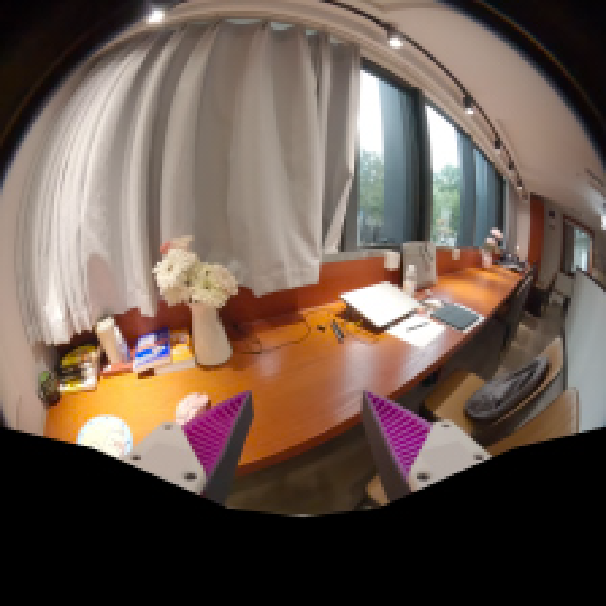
As far as I can tell, the monitor at (420, 266) is 131.8 centimeters from the camera.
The surface at (188, 179) appears at a camera distance of 59.2 centimeters.
In this image, the depth of the long orange-brown desk at (298, 366) is roughly 70.6 centimeters.
The depth of the open laptop at (382, 304) is 99.3 centimeters.
The curtains at (190, 163) have a depth from the camera of 57.6 centimeters.
The range from the camera to the surface at (436, 366) is 71.7 centimeters.
The camera is separated from the surface at (447, 174) by 157.0 centimeters.
